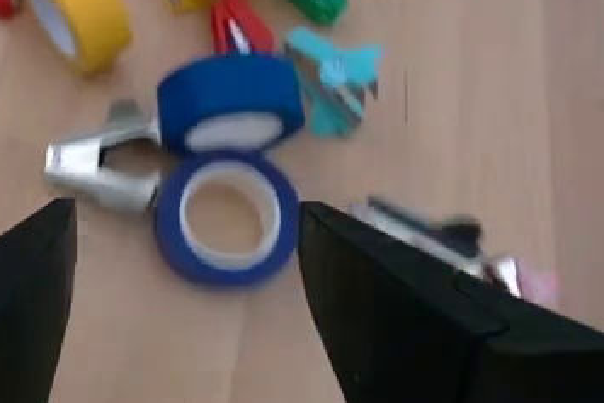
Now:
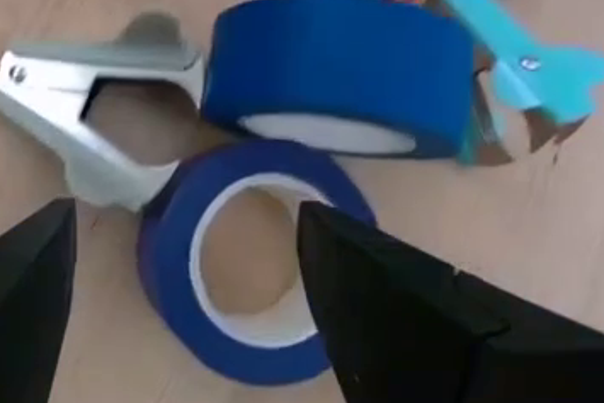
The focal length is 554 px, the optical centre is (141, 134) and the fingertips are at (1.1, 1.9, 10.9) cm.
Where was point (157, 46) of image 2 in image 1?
[128, 116]
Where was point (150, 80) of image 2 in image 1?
[131, 140]
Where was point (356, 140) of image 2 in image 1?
[253, 130]
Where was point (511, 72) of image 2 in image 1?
[331, 67]
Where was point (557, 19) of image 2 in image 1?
[372, 31]
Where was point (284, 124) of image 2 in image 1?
[209, 134]
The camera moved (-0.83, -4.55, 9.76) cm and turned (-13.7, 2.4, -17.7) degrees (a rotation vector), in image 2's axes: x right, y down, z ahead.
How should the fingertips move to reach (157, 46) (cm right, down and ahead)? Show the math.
In image 1: (128, 116)
Lens distortion: small
Corrected for the turn = (128, 116) rotated by (13.7, -2.4, 17.7) degrees = (131, -25)
Disparity in y = -25 − 46 = -71 px
Pixels from centre = -25 − 134 = -159 px
Depth = (focal length × move down − pixels from centre × move ahead) / disparity = (554 × (-4.55) − (-159) × 9.76) / (-71) = (-2520.7 − (-1551.84)) / (-71) = -968.86 / (-71) = 13.6 cm
Right of the camera = (x − centre x) × depth / focal length = (157 − 141) × 13.6 / 554 = 0.4 cm
Down from the camera = (y − centre y) × depth / focal length = (46 − 134) × 13.6 / 554 = -2.2 cm
From the fingertips = (right, down, depth) − fingertips = (0.4, -2.2, 13.6) − (1.1, 1.9, 10.9) = (-0.7, -4.1, 2.7) cm
Would closing now pinch that exact spot? no
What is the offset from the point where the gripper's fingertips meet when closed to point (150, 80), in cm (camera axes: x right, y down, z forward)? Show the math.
In image 1: (131, 140)
Lens distortion: small
Corrected for the turn = (131, 140) rotated by (13.7, -2.4, 17.7) degrees = (127, 0)
Disparity in y = 0 − 80 = -80 px
Pixels from centre = 0 − 134 = -134 px
Depth = (focal length × move down − pixels from centre × move ahead) / disparity = (554 × (-4.55) − (-134) × 9.76) / (-80) = (-2520.7 − (-1307.84)) / (-80) = -1212.86 / (-80) = 15.2 cm
Right of the camera = (x − centre x) × depth / focal length = (150 − 141) × 15.2 / 554 = 0.2 cm
Down from the camera = (y − centre y) × depth / focal length = (80 − 134) × 15.2 / 554 = -1.5 cm
From the fingertips = (right, down, depth) − fingertips = (0.2, -1.5, 15.2) − (1.1, 1.9, 10.9) = (-0.9, -3.4, 4.3) cm
Would closing now pinch that exact spot? no
